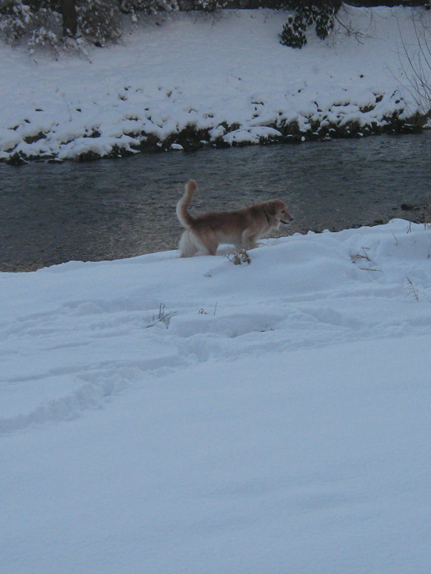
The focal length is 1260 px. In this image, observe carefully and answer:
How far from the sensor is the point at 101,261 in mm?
18486

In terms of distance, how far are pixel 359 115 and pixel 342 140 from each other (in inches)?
84.3

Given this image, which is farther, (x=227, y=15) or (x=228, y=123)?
(x=227, y=15)

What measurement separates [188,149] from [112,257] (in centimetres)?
1799

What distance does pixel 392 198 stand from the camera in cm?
2606

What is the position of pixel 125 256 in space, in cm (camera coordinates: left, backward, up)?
(152, -2114, 51)

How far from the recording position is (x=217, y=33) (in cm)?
5221

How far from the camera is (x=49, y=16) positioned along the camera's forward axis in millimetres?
48970

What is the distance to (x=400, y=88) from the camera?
143 feet

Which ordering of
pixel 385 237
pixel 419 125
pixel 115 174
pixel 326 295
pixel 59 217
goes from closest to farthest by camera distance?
pixel 326 295 < pixel 385 237 < pixel 59 217 < pixel 115 174 < pixel 419 125

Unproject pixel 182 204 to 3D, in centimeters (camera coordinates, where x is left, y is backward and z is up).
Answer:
(41, -1595, 104)

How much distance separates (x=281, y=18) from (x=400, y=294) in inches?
1692

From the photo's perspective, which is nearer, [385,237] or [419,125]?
[385,237]

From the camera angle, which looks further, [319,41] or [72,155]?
[319,41]

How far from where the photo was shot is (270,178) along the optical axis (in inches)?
1206

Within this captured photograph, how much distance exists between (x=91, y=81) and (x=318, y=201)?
20.0 metres

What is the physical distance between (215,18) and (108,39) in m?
6.34

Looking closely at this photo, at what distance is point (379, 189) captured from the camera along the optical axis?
27463 millimetres

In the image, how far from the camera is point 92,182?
104 feet

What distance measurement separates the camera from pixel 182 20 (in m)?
53.7

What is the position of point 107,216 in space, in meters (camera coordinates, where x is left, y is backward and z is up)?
(2.23, -25.96, 1.45)

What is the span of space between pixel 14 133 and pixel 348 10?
73.8 ft

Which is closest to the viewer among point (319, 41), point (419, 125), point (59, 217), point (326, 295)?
point (326, 295)
